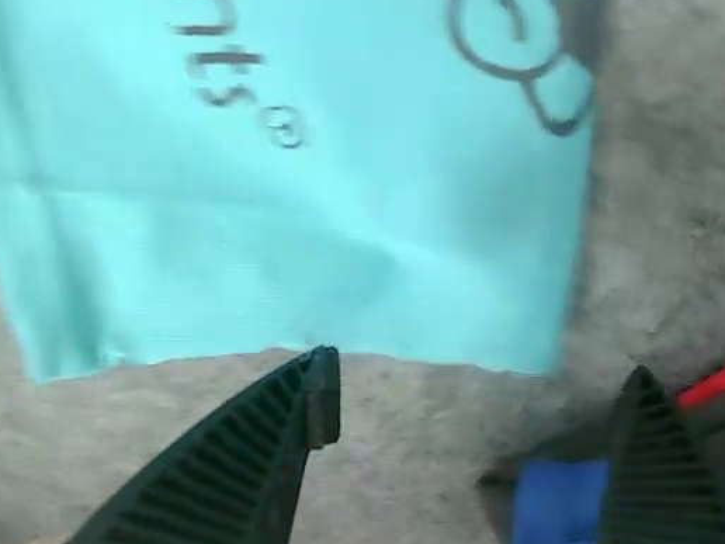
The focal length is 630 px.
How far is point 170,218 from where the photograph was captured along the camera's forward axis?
0.639 ft

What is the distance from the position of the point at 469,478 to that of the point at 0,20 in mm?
209

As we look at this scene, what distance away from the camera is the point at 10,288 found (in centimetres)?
20.9

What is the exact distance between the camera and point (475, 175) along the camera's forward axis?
7.21 inches

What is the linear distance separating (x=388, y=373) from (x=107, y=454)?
11.1 cm

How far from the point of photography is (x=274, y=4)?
0.165 m

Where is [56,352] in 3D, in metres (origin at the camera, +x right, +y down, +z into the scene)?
(-0.103, 0.027, 0.220)

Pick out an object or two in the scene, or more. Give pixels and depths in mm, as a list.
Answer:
- teal shirt (304, 137): 181 mm

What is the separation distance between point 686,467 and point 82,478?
0.737ft

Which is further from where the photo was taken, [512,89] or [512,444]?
[512,444]

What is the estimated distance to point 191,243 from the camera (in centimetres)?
19.8

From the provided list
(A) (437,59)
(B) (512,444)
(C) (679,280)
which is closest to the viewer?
(A) (437,59)

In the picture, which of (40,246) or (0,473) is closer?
(40,246)

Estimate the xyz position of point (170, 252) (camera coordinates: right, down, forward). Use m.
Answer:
(-0.060, -0.006, 0.200)

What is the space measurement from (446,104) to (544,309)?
74mm

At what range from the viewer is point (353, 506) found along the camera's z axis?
247 millimetres

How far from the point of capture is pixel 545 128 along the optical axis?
176 mm

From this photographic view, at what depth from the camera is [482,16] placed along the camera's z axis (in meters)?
0.163
